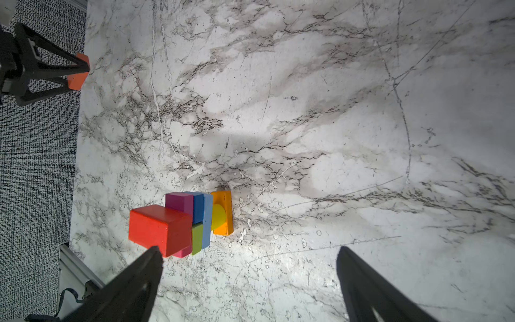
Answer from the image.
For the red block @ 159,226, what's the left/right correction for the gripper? 3.1 in to the left
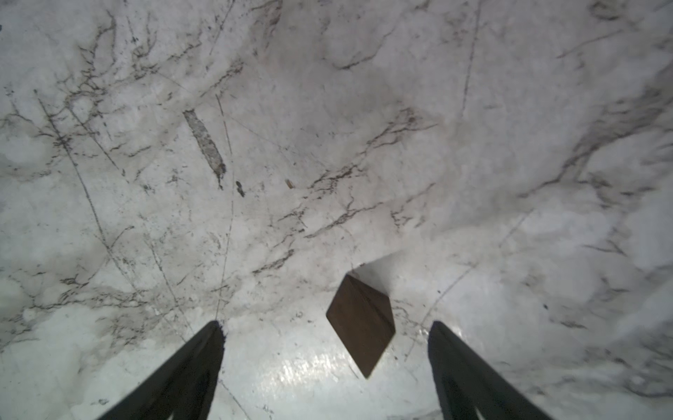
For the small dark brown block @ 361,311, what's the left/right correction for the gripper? 0.8 in to the right
